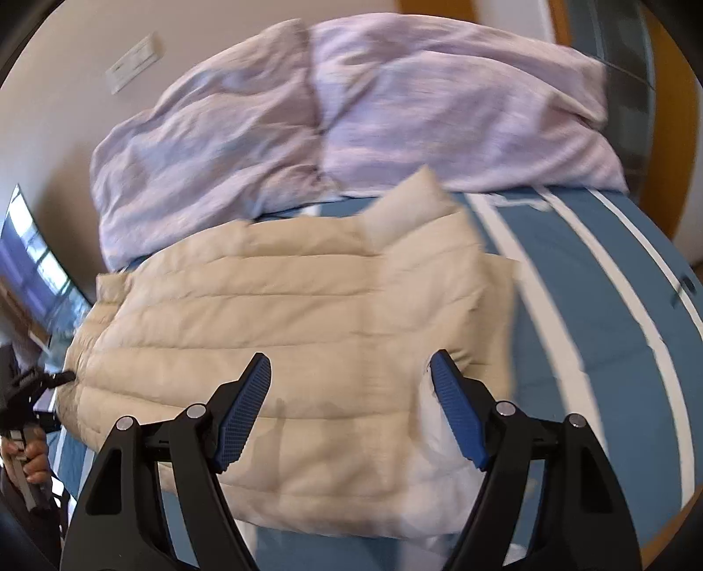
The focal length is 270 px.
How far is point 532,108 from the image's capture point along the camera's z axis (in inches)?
10.20

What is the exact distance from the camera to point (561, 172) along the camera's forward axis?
0.309 m

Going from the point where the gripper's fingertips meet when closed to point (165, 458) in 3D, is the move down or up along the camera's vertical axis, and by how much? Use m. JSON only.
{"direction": "down", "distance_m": 0.017}

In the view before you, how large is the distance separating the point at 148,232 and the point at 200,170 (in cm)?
19.7

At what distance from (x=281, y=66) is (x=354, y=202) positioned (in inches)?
11.00

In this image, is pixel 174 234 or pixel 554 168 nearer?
pixel 554 168

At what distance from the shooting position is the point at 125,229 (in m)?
0.453

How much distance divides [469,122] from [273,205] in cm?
33.6

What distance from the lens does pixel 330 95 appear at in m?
0.343

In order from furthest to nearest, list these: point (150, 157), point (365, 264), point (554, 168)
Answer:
1. point (150, 157)
2. point (554, 168)
3. point (365, 264)

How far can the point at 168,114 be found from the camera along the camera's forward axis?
356 mm

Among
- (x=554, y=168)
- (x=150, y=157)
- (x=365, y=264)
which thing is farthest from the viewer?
(x=150, y=157)

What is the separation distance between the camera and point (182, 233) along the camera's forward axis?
448 mm

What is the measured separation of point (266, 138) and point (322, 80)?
13.4 centimetres

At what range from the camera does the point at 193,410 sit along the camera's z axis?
2.72 inches

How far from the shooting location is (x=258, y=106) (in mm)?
356

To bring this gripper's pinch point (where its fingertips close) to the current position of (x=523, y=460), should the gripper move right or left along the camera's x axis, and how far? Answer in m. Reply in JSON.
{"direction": "right", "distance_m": 0.043}

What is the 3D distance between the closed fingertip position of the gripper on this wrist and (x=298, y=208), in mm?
360

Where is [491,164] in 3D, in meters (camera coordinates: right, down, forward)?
(0.211, -0.182, 0.339)

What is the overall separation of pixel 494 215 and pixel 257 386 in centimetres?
34.9

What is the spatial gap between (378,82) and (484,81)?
154 millimetres

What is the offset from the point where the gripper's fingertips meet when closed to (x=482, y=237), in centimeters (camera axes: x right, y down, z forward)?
(15.7, -9.4, 16.7)

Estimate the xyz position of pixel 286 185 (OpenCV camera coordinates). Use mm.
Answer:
(-105, -164, 414)

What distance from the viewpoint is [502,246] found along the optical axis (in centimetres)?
27.9

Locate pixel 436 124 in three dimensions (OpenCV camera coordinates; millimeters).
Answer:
(121, -228, 323)

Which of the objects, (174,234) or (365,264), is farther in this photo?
(174,234)

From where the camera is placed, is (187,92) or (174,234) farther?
(174,234)
